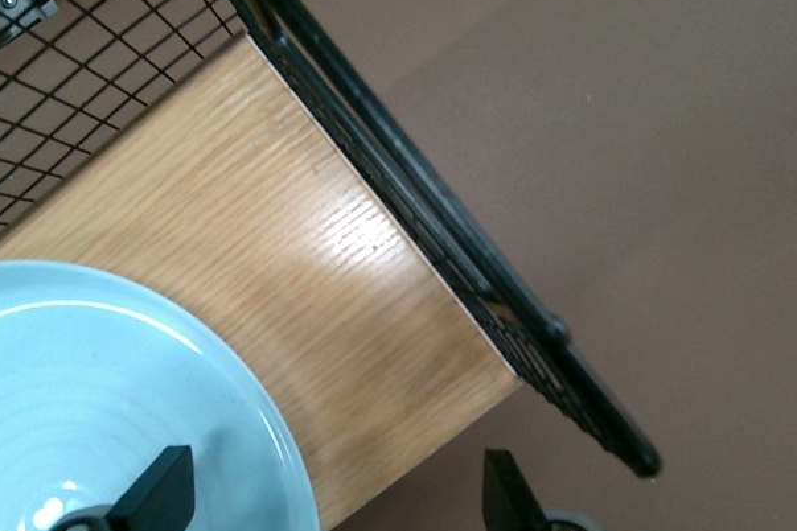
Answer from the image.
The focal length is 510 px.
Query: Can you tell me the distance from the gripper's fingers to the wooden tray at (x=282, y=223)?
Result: 3.2in
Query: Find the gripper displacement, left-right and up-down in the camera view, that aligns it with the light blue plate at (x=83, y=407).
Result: 3.5in left, 0.6in up
